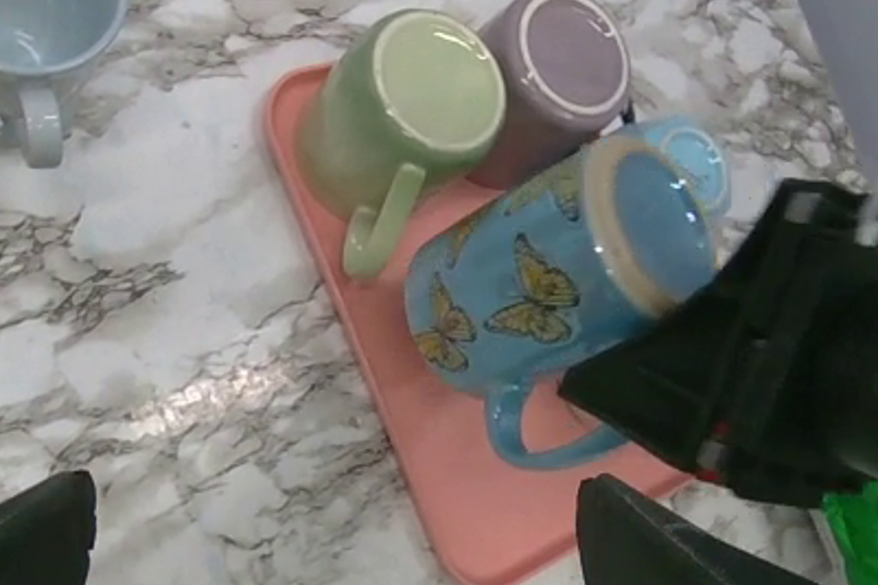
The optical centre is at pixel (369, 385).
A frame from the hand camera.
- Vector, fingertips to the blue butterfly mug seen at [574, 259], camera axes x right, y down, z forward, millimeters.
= 83, -66, 173
